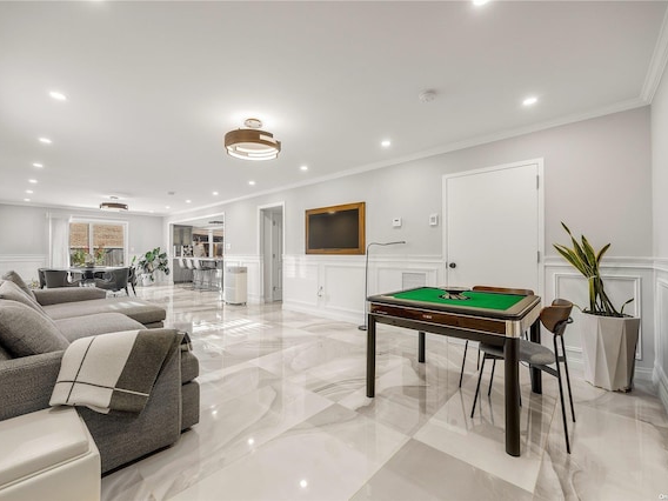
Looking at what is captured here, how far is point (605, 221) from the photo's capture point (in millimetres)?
3067

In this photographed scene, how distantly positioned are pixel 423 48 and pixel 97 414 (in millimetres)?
2864

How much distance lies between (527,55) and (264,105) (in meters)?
2.11

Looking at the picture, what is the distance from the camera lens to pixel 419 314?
2.22 meters

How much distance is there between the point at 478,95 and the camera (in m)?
2.79

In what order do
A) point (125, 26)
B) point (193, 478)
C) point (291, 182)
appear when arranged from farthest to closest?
point (291, 182), point (125, 26), point (193, 478)

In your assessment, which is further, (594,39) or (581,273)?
(581,273)

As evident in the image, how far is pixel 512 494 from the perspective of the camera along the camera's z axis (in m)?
1.53

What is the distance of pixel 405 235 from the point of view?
4480 millimetres

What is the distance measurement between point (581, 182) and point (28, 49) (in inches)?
185

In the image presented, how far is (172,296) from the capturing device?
25.8ft

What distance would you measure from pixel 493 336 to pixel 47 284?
26.6 ft

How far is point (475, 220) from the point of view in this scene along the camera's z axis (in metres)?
3.80

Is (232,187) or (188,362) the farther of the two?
(232,187)

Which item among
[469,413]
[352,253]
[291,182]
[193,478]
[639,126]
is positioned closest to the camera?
[193,478]

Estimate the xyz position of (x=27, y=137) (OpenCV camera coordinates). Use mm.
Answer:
(-3609, -1334, 3564)

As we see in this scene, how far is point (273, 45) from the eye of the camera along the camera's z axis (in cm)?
207

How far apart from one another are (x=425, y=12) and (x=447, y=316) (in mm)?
1846

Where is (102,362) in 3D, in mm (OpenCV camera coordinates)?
(-1121, 544, 1478)

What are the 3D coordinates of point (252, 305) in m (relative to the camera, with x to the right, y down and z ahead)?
(-1.81, 1.20, 6.81)

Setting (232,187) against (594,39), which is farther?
(232,187)

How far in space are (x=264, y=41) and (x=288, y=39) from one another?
165 mm

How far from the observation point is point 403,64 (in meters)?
2.31
